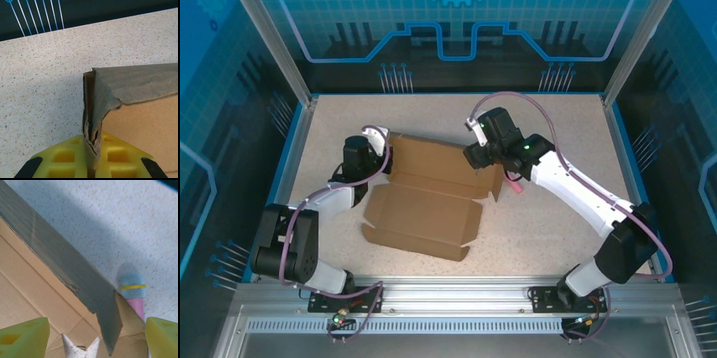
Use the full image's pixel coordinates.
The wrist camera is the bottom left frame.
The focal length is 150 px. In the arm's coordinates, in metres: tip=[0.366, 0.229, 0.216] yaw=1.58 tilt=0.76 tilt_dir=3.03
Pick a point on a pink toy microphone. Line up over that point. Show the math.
Pink toy microphone: pixel (133, 291)
Spot straight below the gripper: (84, 318)
Gap right in the image: about 0.088 m
Gap up in the image: about 0.048 m
Image right, in the arm's axes = (cos(yaw), sin(yaw)) = (cos(1.58), sin(1.58)) = (-0.009, 1.000)
Image up, in the arm's axes = (-sin(yaw), cos(yaw)) = (-1.000, -0.009)
Move = gap right * image right + gap up * image up = 0.088 * (-0.009, 1.000) + 0.048 * (-1.000, -0.009) = (-0.049, 0.088) m
Target = tip + move = (0.366, 0.229) + (-0.049, 0.088) = (0.317, 0.317) m
Length of the move = sqrt((-0.049)^2 + 0.088^2) = 0.101 m
Lined up already (within 0.02 m)? 0.101 >= 0.02, so no
